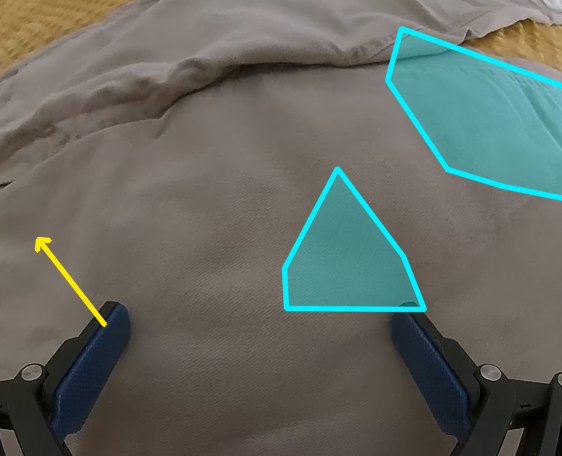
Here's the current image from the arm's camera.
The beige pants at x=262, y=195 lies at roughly 121 mm from the camera.
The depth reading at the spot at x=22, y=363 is 90 mm.
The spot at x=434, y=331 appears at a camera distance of 83 mm.
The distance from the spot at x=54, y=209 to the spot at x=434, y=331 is 165 mm.
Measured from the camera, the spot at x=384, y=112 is 136 mm away.
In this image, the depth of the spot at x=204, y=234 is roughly 115 mm.
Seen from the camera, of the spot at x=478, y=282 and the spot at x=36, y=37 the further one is the spot at x=36, y=37.
